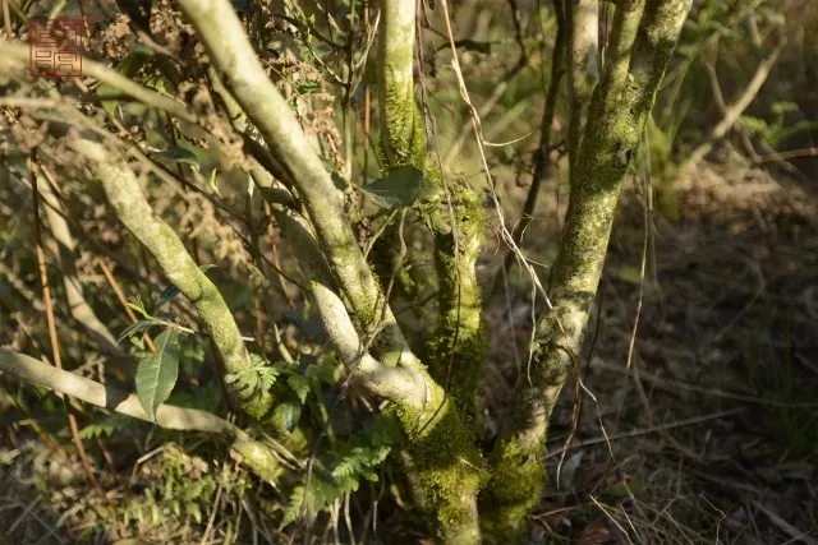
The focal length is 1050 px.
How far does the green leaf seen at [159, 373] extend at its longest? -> Approximately 7.9 cm.
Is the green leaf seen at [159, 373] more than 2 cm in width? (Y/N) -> Y.
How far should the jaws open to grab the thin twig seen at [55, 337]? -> Approximately 0.5 cm.
